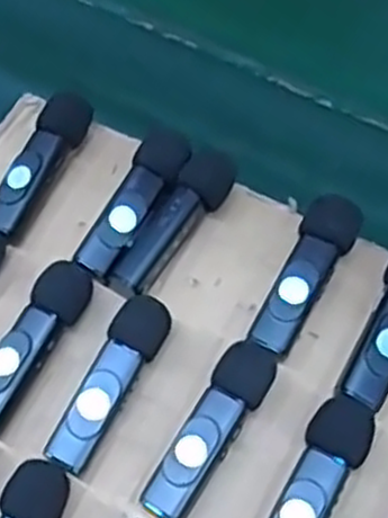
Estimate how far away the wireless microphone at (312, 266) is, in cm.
30.3
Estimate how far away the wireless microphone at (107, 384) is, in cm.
29.3
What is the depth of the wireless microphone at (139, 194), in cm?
31.9
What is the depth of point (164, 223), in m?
0.305
